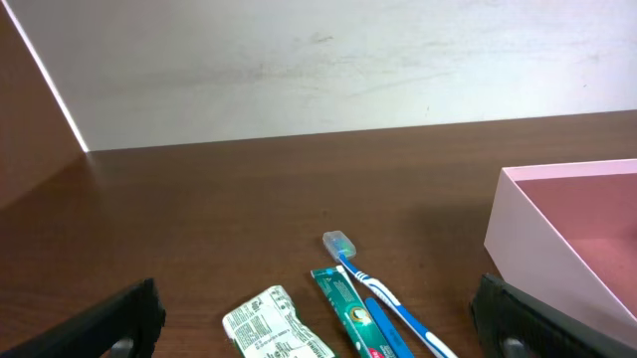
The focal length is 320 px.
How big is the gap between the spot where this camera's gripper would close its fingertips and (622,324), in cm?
18.5

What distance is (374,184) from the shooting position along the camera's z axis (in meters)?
0.46

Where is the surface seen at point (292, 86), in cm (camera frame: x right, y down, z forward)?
(-4.9, -16.7, 57.3)

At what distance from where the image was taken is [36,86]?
0.57 m

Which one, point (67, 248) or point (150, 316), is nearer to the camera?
point (150, 316)

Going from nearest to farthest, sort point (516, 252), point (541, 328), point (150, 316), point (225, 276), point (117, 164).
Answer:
point (541, 328) < point (150, 316) < point (516, 252) < point (225, 276) < point (117, 164)

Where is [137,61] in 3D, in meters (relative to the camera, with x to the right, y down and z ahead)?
(-0.319, -0.209, 0.562)

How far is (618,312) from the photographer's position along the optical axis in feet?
0.57

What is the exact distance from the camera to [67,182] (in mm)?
558

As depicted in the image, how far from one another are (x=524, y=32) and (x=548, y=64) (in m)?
0.07

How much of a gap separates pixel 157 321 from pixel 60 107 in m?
0.72

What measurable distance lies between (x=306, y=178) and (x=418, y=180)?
0.534 ft

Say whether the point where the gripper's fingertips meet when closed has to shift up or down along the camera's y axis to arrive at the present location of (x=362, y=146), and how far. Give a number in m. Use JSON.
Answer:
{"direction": "up", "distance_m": 0.091}

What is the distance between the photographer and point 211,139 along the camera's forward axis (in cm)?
63.8

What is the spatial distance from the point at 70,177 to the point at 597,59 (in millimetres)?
926

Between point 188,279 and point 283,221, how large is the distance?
0.414ft

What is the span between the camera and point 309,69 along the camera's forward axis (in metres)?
0.56

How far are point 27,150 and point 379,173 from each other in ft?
1.97

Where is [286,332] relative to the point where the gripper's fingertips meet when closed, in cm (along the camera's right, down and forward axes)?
(-2.4, 8.0, 14.4)

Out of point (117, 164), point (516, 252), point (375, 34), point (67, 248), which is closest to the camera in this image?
point (516, 252)

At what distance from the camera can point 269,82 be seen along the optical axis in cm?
57.0

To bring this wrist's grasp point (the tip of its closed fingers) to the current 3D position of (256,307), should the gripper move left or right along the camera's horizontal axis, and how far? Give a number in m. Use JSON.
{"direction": "left", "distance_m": 0.050}

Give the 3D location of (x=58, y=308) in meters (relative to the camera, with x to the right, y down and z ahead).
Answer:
(-0.263, 0.130, 0.322)

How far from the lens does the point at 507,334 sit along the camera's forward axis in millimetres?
79

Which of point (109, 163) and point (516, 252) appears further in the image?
point (109, 163)

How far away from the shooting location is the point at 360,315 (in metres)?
0.26

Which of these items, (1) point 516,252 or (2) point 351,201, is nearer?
(1) point 516,252
